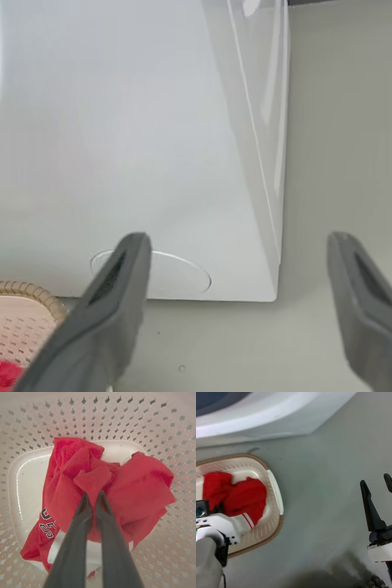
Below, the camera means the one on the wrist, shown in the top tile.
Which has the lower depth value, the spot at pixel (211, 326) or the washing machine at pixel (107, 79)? It looks like the washing machine at pixel (107, 79) is nearer.
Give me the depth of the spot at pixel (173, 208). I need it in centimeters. Maybe 32.4 cm.
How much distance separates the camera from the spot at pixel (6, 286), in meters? It's 0.374 m away.
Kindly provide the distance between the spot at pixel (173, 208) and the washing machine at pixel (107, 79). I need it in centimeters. I'd say 11.5 cm.
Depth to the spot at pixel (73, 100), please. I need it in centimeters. Roughly 25.1 cm from the viewpoint.
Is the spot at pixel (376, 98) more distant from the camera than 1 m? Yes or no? No
